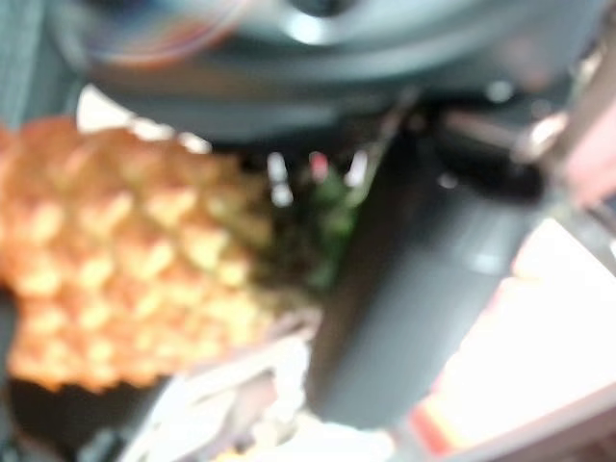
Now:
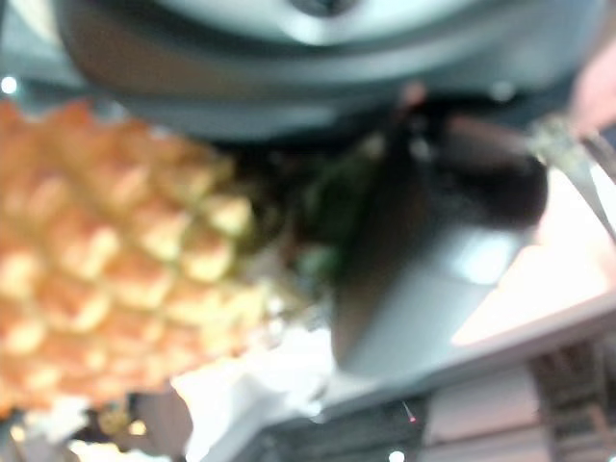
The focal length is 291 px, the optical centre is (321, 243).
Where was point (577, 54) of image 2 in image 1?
on the gripper
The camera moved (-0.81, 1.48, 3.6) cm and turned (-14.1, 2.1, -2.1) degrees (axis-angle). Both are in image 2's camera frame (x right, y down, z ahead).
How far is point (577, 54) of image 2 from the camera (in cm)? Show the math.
In image 1: it moves with the camera, so can't triangulate
Estimated depth ≈ 3.7 cm
